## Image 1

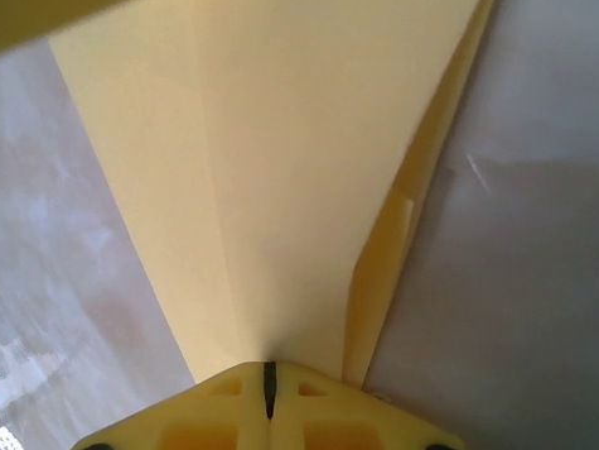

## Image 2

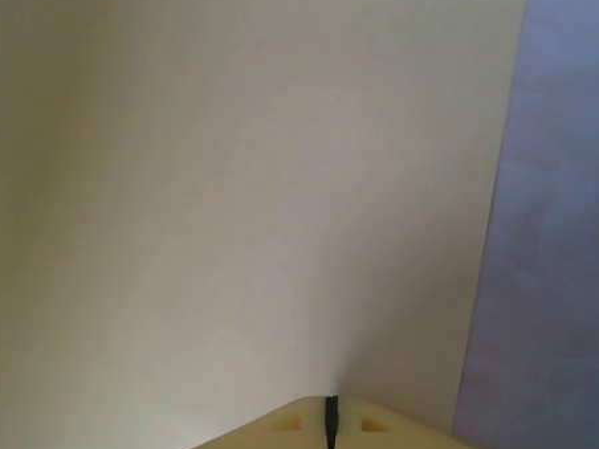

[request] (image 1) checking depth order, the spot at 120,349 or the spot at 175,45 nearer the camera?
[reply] the spot at 175,45
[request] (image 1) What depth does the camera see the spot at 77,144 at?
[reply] 11.4cm
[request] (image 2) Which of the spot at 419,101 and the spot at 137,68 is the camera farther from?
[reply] the spot at 137,68
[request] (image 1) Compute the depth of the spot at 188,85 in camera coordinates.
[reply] 8.6cm
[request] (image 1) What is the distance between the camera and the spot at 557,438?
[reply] 6.6cm
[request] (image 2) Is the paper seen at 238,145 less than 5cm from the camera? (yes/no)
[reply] no
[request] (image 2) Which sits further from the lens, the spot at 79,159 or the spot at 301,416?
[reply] the spot at 79,159
